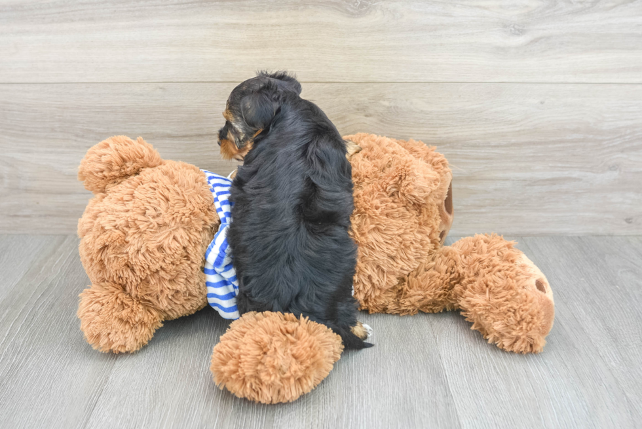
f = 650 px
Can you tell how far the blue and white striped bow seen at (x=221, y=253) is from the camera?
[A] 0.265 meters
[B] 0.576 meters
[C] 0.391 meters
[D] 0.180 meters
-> [B]
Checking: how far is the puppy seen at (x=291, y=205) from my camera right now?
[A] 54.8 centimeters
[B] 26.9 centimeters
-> [A]
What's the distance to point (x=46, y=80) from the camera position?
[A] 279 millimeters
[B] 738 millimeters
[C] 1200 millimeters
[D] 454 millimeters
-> [B]
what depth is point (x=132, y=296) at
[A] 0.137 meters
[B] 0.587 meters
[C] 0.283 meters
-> [B]
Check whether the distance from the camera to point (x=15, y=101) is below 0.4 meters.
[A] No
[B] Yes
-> [A]
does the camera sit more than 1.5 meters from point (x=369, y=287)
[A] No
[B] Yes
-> [A]
